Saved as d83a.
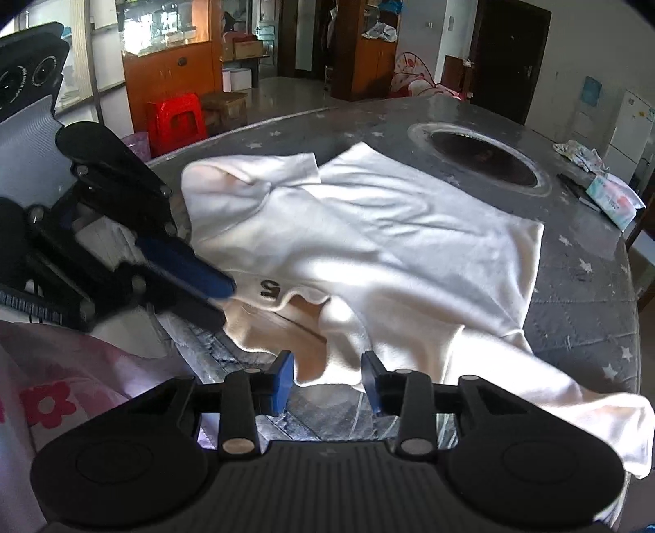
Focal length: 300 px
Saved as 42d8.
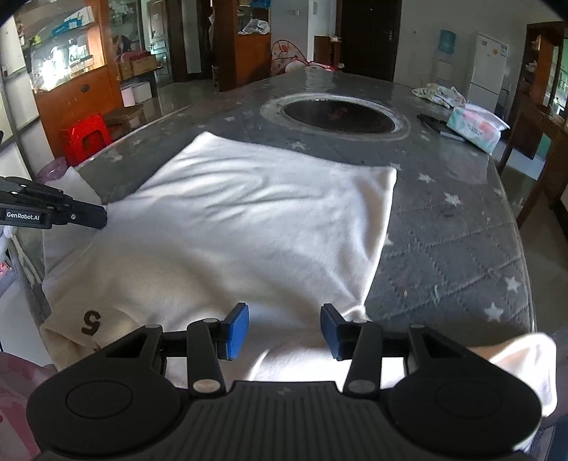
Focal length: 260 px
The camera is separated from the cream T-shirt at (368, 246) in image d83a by 262 millimetres.
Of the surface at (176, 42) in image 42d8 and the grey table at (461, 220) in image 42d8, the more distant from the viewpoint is the surface at (176, 42) in image 42d8.
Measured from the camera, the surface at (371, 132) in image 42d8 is 424 millimetres away.
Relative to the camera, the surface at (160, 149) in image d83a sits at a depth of 1500 millimetres.
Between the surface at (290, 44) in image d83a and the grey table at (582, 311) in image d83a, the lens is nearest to the grey table at (582, 311) in image d83a.
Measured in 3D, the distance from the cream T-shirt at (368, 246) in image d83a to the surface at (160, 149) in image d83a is 1791 millimetres.
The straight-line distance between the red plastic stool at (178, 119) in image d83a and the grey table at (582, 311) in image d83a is 1988 millimetres.
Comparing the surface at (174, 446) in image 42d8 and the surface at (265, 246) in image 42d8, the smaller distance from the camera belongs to the surface at (174, 446) in image 42d8.
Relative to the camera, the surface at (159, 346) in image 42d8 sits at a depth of 71 millimetres.
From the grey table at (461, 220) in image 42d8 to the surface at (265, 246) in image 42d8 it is 230 millimetres.
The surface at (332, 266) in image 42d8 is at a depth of 202 millimetres.
